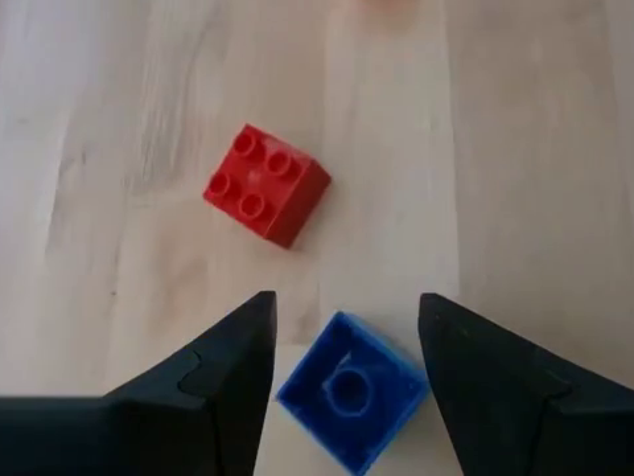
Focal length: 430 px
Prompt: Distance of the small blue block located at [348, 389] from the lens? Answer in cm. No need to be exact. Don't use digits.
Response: thirteen centimetres

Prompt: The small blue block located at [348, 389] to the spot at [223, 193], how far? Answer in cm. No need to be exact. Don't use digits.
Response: seven centimetres

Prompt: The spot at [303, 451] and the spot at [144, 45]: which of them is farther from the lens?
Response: the spot at [144, 45]

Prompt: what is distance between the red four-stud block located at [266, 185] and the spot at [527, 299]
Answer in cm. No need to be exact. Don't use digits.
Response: nine centimetres

